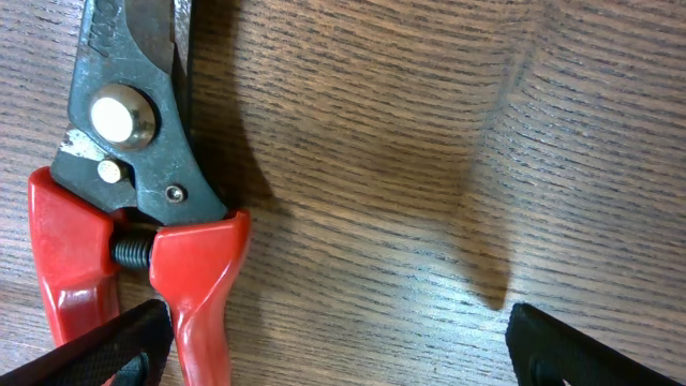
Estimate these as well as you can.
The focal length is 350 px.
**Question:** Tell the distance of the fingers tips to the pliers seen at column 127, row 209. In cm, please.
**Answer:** 6.1 cm

